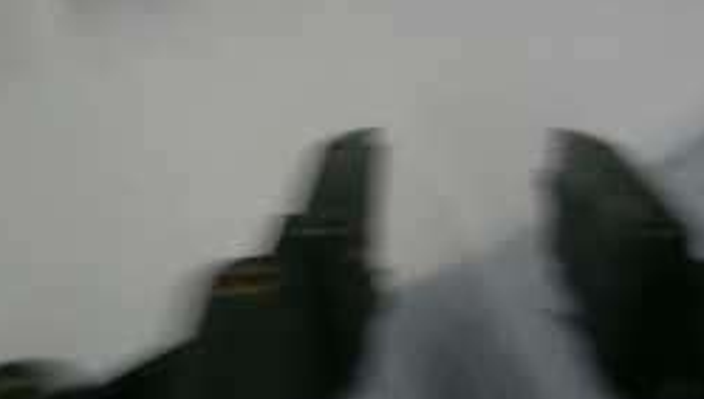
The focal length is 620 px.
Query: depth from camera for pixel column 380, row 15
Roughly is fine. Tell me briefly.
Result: Somewhere near 26 cm.
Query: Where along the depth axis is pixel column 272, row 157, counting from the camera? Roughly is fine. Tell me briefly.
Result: 23 cm.
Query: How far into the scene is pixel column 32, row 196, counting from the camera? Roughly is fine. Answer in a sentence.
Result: That's 22 cm.
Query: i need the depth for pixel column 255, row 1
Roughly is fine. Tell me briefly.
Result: Close to 28 cm.
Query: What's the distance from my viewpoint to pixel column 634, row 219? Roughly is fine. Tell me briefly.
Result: Estimated at 7 cm.
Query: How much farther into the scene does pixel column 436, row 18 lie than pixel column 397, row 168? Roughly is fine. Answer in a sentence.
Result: Pixel column 436, row 18 sits 4 cm further back.
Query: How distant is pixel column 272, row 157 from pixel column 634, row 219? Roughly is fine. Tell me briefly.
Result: Just about 17 cm.
